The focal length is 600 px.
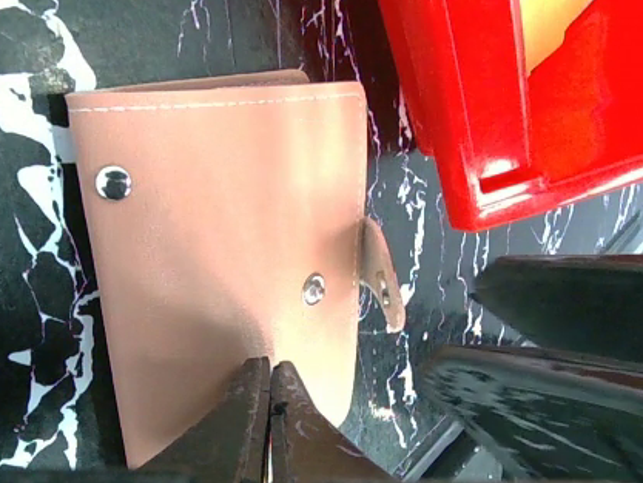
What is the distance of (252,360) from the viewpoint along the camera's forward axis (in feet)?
0.461

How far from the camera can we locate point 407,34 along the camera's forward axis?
163 millimetres

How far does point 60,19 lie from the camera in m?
0.110

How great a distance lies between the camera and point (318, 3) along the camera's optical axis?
16.7cm

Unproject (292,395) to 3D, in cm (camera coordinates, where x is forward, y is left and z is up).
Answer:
(11.4, 0.6, -3.0)

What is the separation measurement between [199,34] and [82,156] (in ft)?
0.143

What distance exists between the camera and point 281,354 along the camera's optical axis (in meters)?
0.153

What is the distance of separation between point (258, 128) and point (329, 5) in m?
0.058

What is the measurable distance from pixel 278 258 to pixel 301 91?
0.126 feet

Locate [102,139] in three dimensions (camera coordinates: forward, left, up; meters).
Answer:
(0.110, 0.040, 0.019)

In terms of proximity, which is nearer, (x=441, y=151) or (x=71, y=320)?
(x=71, y=320)

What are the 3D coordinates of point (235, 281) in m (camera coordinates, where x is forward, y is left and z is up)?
(0.134, 0.020, -0.009)

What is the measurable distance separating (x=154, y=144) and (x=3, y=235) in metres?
0.033

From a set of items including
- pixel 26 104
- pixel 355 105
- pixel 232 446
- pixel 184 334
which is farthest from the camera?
pixel 355 105

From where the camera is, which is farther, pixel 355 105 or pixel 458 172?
pixel 458 172

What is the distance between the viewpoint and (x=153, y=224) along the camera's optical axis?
0.117 m

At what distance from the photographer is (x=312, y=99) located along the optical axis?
0.144 meters

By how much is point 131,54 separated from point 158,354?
62 millimetres

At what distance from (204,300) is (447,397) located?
5.6 centimetres

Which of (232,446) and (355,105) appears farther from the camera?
(355,105)

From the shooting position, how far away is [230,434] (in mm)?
92

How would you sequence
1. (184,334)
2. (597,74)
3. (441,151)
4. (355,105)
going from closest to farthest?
1. (184,334)
2. (355,105)
3. (441,151)
4. (597,74)

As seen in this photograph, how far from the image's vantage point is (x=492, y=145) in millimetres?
179
